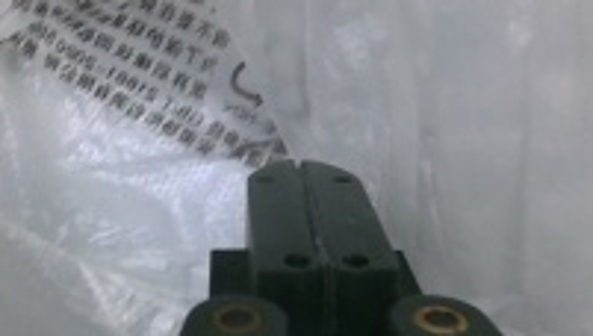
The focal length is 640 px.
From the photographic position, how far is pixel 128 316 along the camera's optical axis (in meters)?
0.141

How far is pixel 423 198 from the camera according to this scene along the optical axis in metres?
0.160

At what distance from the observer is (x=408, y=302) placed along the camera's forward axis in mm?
75

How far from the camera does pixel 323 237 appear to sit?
0.293ft

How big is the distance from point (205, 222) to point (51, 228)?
40 millimetres

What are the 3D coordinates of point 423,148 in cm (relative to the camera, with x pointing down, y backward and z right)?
(-0.5, -16.2, 3.1)

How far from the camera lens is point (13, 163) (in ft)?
0.531

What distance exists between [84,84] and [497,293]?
0.115 meters

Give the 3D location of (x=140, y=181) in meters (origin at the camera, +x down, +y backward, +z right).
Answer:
(0.003, -0.160, -0.040)

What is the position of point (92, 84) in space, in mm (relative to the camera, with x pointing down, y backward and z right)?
(-22, -167, -54)

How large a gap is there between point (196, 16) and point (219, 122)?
3.0 centimetres

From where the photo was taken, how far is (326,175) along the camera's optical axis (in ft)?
0.386

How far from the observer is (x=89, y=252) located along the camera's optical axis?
153 millimetres

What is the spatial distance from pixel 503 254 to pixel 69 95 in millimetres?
116

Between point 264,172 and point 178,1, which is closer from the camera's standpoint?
point 264,172

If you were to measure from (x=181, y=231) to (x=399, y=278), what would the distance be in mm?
81

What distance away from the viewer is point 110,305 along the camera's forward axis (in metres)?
0.143

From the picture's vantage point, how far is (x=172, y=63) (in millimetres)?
167

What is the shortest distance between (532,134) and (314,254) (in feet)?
0.313
